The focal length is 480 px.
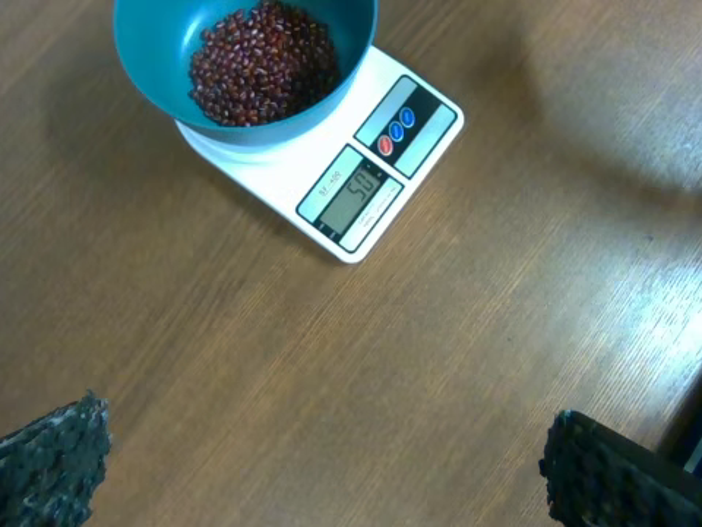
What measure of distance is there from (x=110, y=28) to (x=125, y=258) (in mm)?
210

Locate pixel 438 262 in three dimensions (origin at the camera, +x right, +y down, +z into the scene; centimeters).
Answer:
(6.7, -0.1, 36.9)

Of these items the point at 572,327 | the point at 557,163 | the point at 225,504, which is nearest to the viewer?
the point at 225,504

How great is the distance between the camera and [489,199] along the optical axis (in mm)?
379

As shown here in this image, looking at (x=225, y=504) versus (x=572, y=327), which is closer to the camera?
(x=225, y=504)

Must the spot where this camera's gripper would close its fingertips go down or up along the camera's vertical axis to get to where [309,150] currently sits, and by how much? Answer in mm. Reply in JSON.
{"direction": "up", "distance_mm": 120}

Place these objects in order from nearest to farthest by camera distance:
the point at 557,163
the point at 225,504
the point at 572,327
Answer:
1. the point at 225,504
2. the point at 572,327
3. the point at 557,163

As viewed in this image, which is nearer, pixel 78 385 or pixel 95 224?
pixel 78 385

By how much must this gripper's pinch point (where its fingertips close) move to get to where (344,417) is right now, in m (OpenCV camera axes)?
(-0.001, 0.079, 0.252)

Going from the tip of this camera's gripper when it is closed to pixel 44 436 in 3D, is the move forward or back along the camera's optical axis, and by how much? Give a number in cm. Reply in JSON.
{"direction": "back", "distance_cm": 2.0}

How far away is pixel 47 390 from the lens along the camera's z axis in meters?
0.350

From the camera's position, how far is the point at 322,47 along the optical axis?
14.06 inches

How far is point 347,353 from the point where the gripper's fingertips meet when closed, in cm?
26.3

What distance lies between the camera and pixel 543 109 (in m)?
0.394

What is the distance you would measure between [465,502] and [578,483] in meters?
0.282

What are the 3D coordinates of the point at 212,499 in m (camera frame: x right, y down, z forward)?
(-0.100, 0.170, 0.336)

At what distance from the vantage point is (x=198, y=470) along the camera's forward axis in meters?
0.340

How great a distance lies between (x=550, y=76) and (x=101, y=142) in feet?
1.243

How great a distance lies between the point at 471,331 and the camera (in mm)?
360

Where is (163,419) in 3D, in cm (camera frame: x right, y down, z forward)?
(-14.0, 11.6, 34.7)

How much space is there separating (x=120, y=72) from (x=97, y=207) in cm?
12.1

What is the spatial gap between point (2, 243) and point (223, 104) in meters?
0.215

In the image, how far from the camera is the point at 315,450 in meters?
0.343

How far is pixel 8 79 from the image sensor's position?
15.73 inches

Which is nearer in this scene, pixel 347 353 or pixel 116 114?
pixel 347 353

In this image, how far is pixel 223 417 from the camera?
347 mm

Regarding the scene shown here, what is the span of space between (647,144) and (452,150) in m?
0.157
